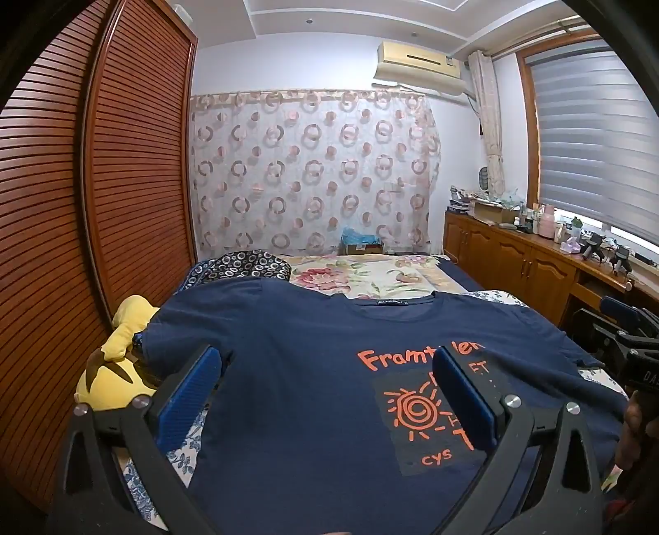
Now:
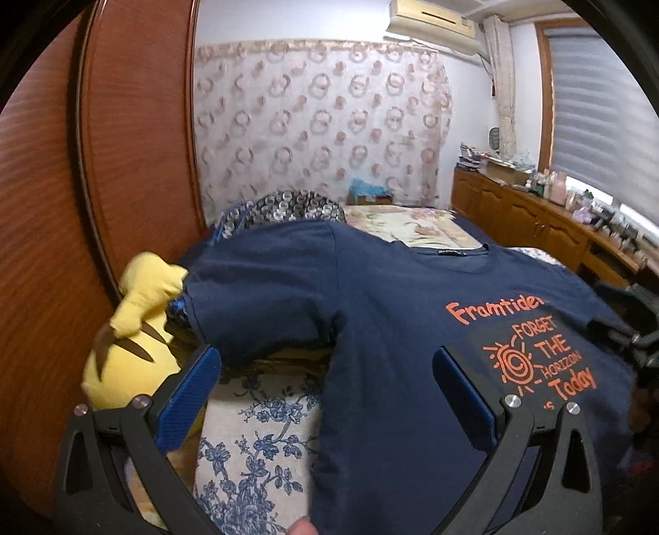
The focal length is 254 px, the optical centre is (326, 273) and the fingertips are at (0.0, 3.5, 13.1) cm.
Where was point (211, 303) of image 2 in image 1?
[159, 337]
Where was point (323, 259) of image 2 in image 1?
[246, 311]
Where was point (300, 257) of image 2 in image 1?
[229, 309]
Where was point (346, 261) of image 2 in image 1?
[263, 314]
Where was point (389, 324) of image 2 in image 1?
[289, 367]
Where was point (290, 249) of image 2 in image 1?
[224, 303]
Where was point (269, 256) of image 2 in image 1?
[209, 307]
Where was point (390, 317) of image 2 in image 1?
[292, 362]
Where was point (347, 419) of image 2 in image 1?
[221, 443]
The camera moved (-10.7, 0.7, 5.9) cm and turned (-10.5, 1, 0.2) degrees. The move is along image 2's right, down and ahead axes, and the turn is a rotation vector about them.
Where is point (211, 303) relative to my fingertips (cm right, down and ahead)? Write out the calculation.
In image 1: (159, 337)
Lens distortion: too large to triangulate
Estimated depth ~ 18.9 cm
Right of the camera ~ -9.3 cm
Down from the camera ~ 2.4 cm
Offset = (right, down, depth) - fingertips = (-9.3, 2.4, 18.9) - (0.0, 3.5, 13.1) = (-9.3, -1.1, 5.8) cm
Between the fingers? no
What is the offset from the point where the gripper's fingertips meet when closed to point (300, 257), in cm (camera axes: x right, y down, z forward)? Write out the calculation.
In image 1: (229, 309)
Lens distortion: too large to triangulate
Estimated depth ~ 25.4 cm
Right of the camera = (x - centre x) * depth / focal length = (300 - 326) * 25.4 / 254 = -2.6 cm
Down from the camera = (y - centre y) * depth / focal length = (257 - 273) * 25.4 / 254 = -1.6 cm
Offset = (right, down, depth) - fingertips = (-2.6, -1.6, 25.4) - (0.0, 3.5, 13.1) = (-2.6, -5.1, 12.3) cm
Between the fingers? no
